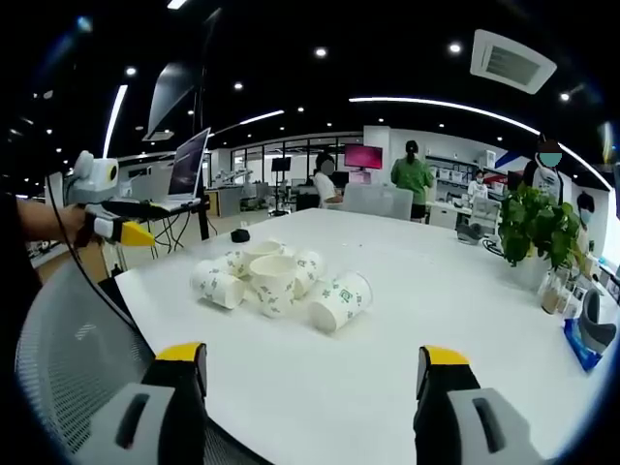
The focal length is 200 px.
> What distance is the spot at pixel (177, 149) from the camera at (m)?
0.709 metres
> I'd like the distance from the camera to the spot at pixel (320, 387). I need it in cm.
18.9 centimetres
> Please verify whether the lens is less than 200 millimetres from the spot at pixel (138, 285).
no
